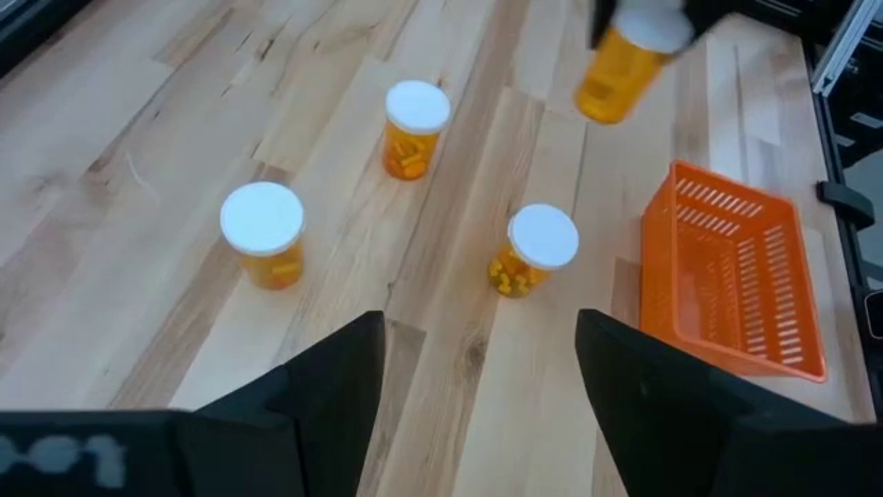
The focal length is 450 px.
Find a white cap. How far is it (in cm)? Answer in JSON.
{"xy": [262, 209], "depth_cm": 25.2}
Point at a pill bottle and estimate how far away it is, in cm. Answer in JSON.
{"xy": [538, 253], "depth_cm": 27.8}
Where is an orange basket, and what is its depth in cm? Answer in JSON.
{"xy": [727, 304], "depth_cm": 37.2}
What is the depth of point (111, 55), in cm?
35.5
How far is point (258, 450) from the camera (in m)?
0.051
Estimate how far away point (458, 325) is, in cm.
31.7
